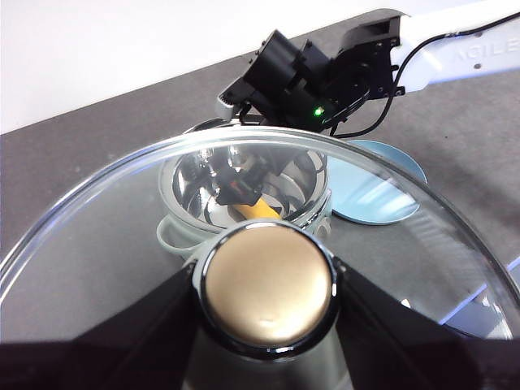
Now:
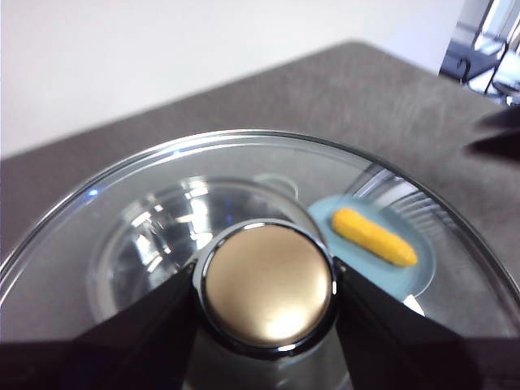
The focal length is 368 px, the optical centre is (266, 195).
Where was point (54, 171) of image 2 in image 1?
[122, 118]
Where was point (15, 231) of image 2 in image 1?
[94, 162]
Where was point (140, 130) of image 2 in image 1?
[189, 88]
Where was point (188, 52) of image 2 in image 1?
[231, 20]
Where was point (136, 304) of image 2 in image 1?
on the gripper
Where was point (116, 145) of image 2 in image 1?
[170, 100]
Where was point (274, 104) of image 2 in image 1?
hidden
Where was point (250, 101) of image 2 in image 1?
hidden
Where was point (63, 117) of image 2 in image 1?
[128, 75]
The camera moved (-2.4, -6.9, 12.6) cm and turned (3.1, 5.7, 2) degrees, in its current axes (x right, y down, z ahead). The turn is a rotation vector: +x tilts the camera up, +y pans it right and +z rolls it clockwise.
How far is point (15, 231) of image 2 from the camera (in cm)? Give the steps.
Same point in image 1: (94, 162)
Lens distortion: small
With the camera's turn undone = (94, 162) rotated by (-3.1, -5.7, -2) degrees = (47, 188)
Parallax in y = 188 - 231 = -43 px
Pixels from centre = 188 - 195 = -7 px
Depth = (focal length * move down - pixels from centre * move ahead) / parallax = (368 * (-6.9) - (-7) * 12.6) / (-43) = (-2539.2 - (-88.2)) / (-43) = -2451 / (-43) = 57.0 cm
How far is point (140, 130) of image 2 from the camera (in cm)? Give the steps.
Same point in image 1: (189, 88)
Lens distortion: small
With the camera's turn undone = (189, 88) rotated by (-3.1, -5.7, -2) degrees = (148, 110)
Parallax in y = 110 - 130 = -20 px
Pixels from centre = 110 - 195 = -85 px
Depth = (focal length * move down - pixels from centre * move ahead) / parallax = (368 * (-6.9) - (-85) * 12.6) / (-20) = (-2539.2 - (-1071)) / (-20) = -1468.2 / (-20) = 73.4 cm
